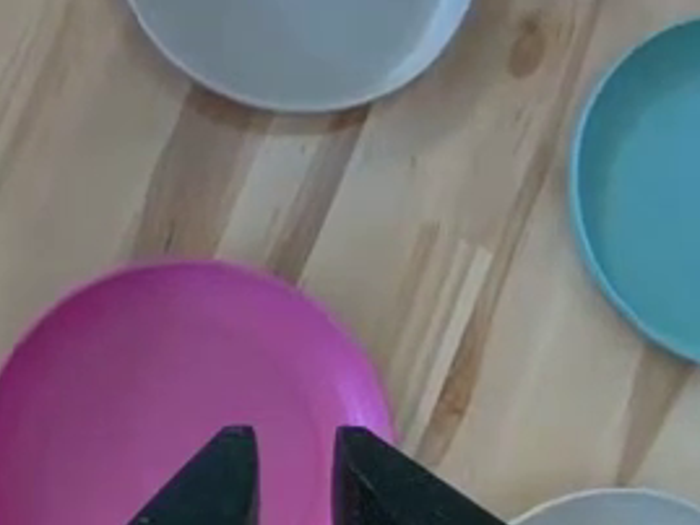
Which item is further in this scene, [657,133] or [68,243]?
[657,133]

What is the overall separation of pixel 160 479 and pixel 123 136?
16.9 cm

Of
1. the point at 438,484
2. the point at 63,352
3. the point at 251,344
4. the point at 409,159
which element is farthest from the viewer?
the point at 409,159

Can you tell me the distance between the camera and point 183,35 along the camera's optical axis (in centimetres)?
42.5

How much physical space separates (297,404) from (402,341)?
63 mm

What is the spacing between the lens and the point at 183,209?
1.359ft

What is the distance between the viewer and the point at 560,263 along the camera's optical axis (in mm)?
459

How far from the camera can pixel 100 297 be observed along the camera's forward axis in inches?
14.87

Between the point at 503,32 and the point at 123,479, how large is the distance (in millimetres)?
304

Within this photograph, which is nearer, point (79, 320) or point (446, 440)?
point (79, 320)

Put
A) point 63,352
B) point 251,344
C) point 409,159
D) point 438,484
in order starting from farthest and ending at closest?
point 409,159 > point 251,344 > point 63,352 > point 438,484

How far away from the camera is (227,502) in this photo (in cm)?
7.9

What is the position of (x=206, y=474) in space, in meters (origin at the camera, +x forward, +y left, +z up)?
(0.087, 0.015, -0.022)

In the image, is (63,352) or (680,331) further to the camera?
(680,331)

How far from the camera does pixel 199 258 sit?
41.2cm

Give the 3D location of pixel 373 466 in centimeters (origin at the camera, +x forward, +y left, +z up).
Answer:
(9.1, -0.2, -2.2)

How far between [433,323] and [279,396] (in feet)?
0.288

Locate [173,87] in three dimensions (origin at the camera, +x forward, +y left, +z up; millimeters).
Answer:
(422, 90, 88)

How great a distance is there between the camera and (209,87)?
409 millimetres

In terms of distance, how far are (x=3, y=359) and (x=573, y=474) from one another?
0.289 m

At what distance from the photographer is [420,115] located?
1.482 feet

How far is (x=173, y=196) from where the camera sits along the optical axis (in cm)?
41.4

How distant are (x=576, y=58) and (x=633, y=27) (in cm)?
3.9
